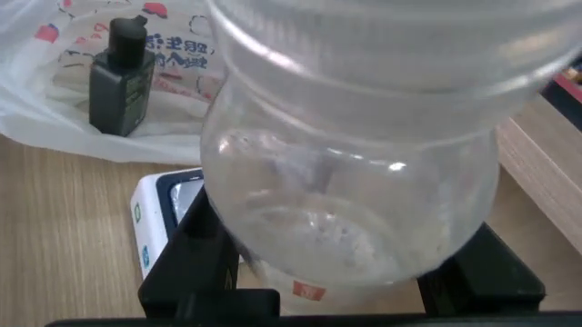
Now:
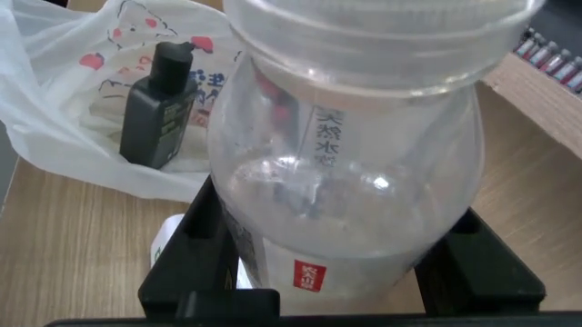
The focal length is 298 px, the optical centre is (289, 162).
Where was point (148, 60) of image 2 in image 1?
[103, 27]
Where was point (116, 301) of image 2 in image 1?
[107, 246]
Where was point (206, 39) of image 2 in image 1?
[160, 5]
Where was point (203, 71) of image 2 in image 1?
[160, 35]
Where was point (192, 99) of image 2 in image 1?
[152, 68]
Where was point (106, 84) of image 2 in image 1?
[65, 54]
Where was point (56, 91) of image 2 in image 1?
[18, 67]
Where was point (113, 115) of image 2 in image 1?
[76, 85]
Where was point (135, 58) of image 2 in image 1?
[89, 26]
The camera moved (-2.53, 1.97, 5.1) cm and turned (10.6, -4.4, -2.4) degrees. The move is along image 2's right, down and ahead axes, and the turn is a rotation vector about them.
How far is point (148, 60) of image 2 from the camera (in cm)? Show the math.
Same point in image 1: (103, 27)
Lens distortion: small
With the camera's turn undone = (103, 27) rotated by (-10.6, 4.4, 2.4) degrees = (148, 87)
Parallax in y = 87 − 60 = 27 px
Pixels from centre = 87 − 162 = -75 px
Depth = (focal length × move down − pixels from centre × move ahead) ÷ parallax = (298 × 1.97 − (-75) × 5.1) ÷ 27 = (587.06 − (-382.5)) ÷ 27 = 969.56 ÷ 27 = 35.9 cm
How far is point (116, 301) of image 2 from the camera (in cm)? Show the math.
Same point in image 1: (107, 246)
Lens distortion: small
With the camera's turn undone = (107, 246) rotated by (-10.6, 4.4, 2.4) degrees = (121, 296)
Parallax in x = 121 − 116 = 5 px, too small to triangulate
Estimated depth ≈ 23.4 cm
